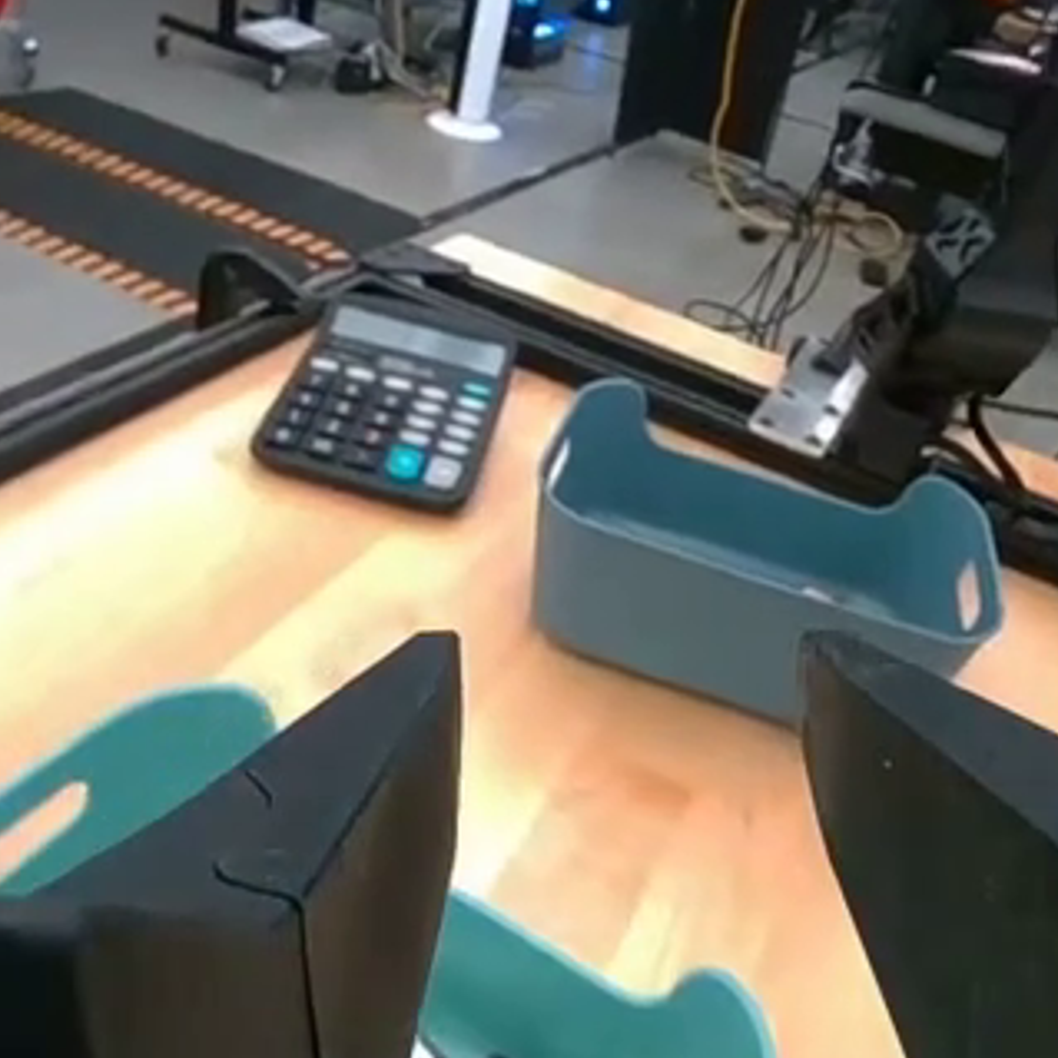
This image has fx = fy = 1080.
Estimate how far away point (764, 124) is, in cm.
424.2
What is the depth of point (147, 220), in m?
2.869
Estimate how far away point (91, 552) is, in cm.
48.1
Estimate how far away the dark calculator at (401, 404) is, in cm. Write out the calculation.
Physical size ~ 11.4 cm
Edge pixels: (297, 373), (491, 431)
Size in pixels = sqrt((491 - 297)**2 + (431 - 373)**2) = 202 px
Distance = focal length * physical size / size in pixels = 1080 * 11.4 / 202 = 61.0 cm
